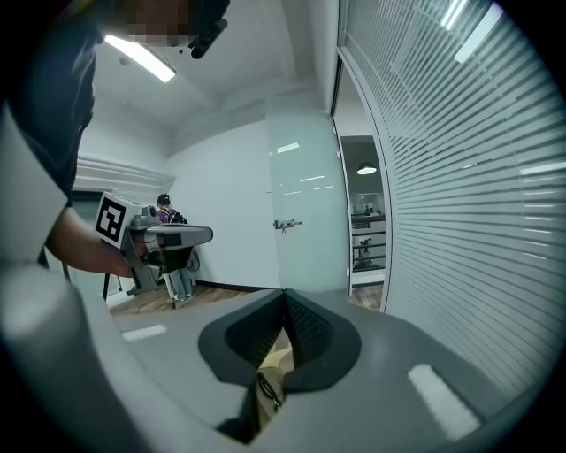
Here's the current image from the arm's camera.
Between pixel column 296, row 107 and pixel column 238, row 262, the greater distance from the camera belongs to pixel column 238, row 262.
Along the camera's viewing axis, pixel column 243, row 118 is 170 cm out.
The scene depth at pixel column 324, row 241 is 131 cm.
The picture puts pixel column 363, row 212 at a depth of 201 cm.
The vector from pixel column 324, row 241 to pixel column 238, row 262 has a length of 125 cm.
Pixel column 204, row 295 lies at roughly 171 cm from the camera.
